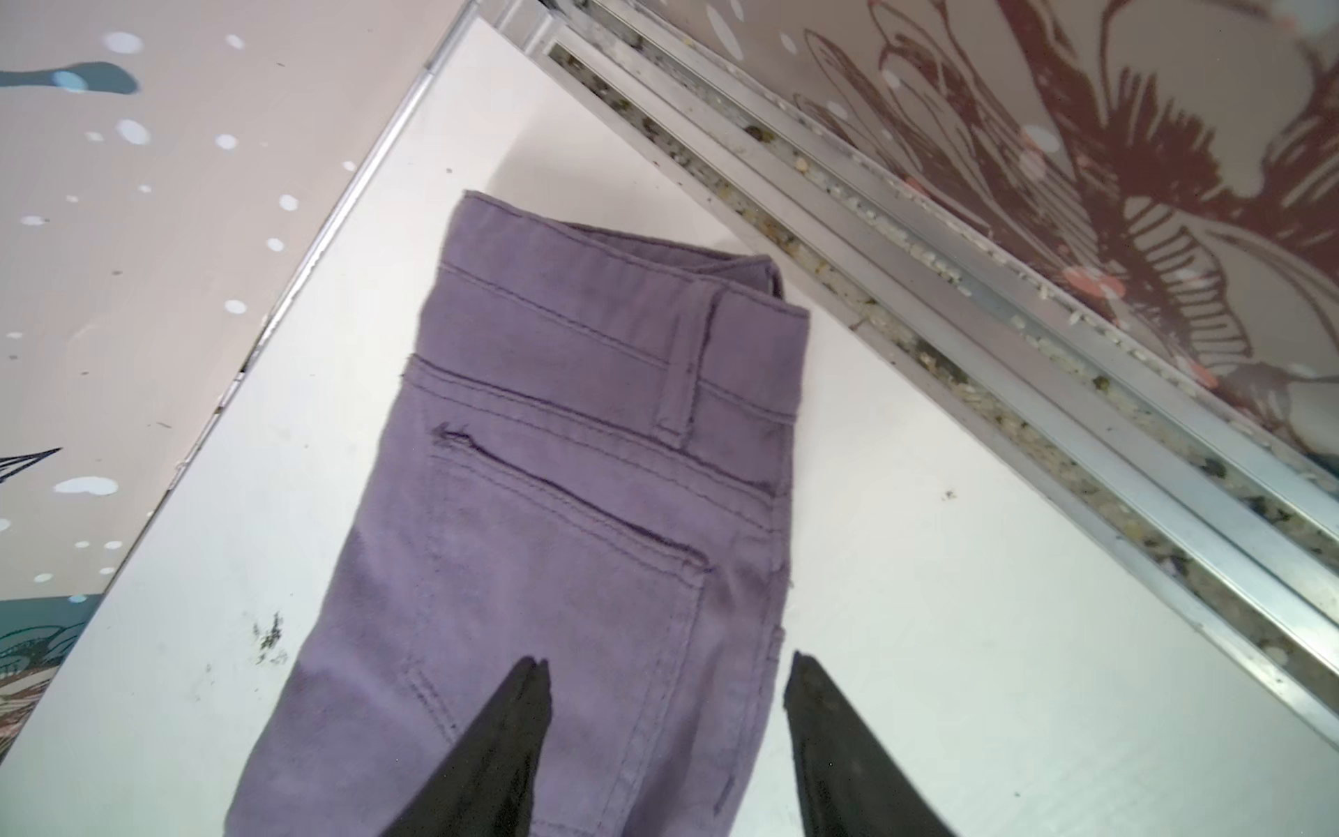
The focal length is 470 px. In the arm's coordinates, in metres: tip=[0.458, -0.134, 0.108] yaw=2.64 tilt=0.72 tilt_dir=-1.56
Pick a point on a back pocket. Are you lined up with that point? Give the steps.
Back pocket: at (565, 550)
Spot straight below the gripper: (755, 601)
Offset right in the picture ≈ -0.071 m
Offset up in the picture ≈ 0.015 m
Picture right, in the arm's axes = (cos(yaw), sin(yaw)) = (cos(2.64), sin(2.64)) = (-0.877, 0.481)
Picture up, in the arm's axes = (-sin(yaw), cos(yaw)) = (-0.481, -0.877)
Move = offset right × picture right + offset up × picture up = -0.071 × (-0.877, 0.481) + 0.015 × (-0.481, -0.877) = (0.055, -0.047) m
Goal = tip + move = (0.458, -0.134) + (0.055, -0.047) = (0.513, -0.181) m
Distance to move = √(0.055² + (-0.047)²) = 0.072 m
Lined up (within 0.02 m)? 0.072 ≥ 0.02, so no
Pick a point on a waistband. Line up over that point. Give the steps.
Waistband: at (579, 320)
Spot straight below the gripper: (755, 601)
Offset right in the picture ≈ -0.060 m
Offset up in the picture ≈ 0.096 m
Picture right, in the arm's axes = (cos(yaw), sin(yaw)) = (cos(2.64), sin(2.64)) = (-0.877, 0.481)
Picture up, in the arm's axes = (-sin(yaw), cos(yaw)) = (-0.481, -0.877)
Move = offset right × picture right + offset up × picture up = -0.060 × (-0.877, 0.481) + 0.096 × (-0.481, -0.877) = (0.006, -0.113) m
Goal = tip + move = (0.458, -0.134) + (0.006, -0.113) = (0.464, -0.247) m
Distance to move = √(0.006² + (-0.113)²) = 0.113 m
Lined up before the move (within 0.02 m)? 0.113 ≥ 0.02, so no
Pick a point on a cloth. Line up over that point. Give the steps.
Cloth: at (579, 508)
Spot straight below the gripper: (755, 601)
Offset right in the picture ≈ -0.063 m
Offset up in the picture ≈ 0.030 m
Picture right, in the arm's axes = (cos(yaw), sin(yaw)) = (cos(2.64), sin(2.64)) = (-0.877, 0.481)
Picture up, in the arm's axes = (-sin(yaw), cos(yaw)) = (-0.481, -0.877)
Move = offset right × picture right + offset up × picture up = -0.063 × (-0.877, 0.481) + 0.030 × (-0.481, -0.877) = (0.041, -0.057) m
Goal = tip + move = (0.458, -0.134) + (0.041, -0.057) = (0.499, -0.191) m
Distance to move = √(0.041² + (-0.057)²) = 0.070 m
Lined up before the move (within 0.02 m)? 0.070 ≥ 0.02, so no
